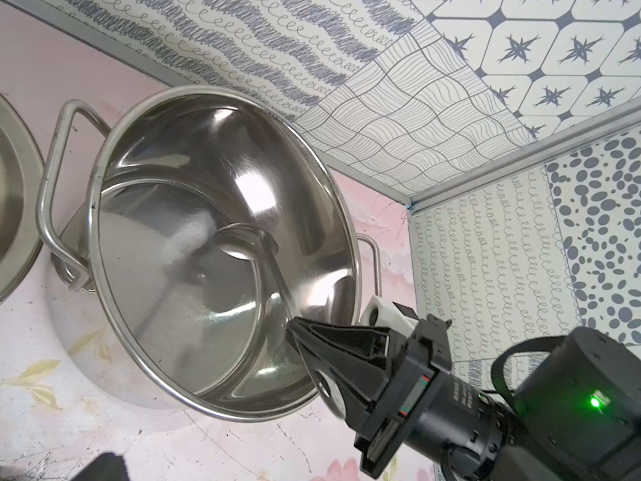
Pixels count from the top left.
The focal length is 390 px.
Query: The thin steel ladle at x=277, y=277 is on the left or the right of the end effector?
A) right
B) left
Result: B) left
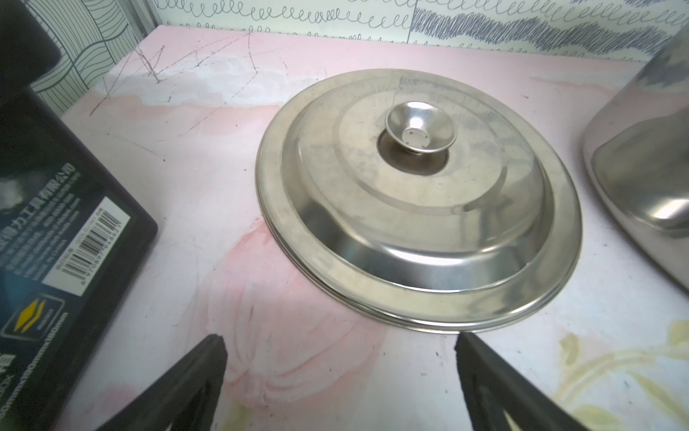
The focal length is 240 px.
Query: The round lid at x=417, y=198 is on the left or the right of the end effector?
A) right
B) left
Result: A) right
